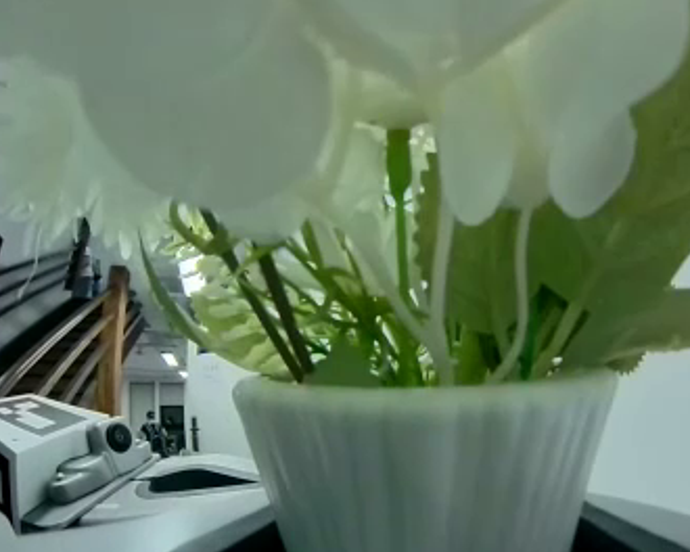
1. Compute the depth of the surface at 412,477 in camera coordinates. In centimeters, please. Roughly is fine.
5 cm
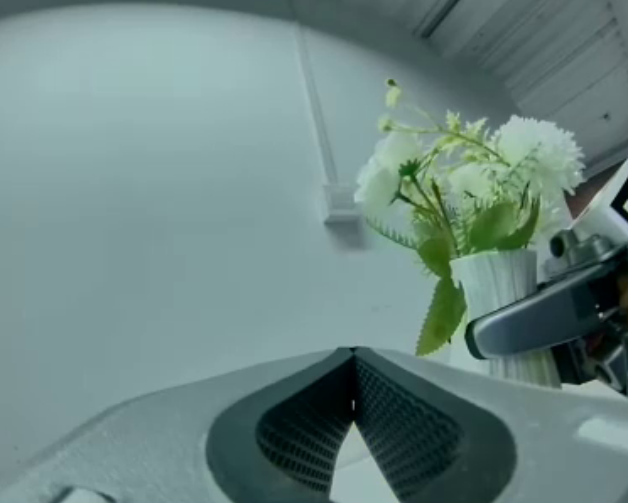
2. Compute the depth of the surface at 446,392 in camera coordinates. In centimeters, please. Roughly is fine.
7 cm
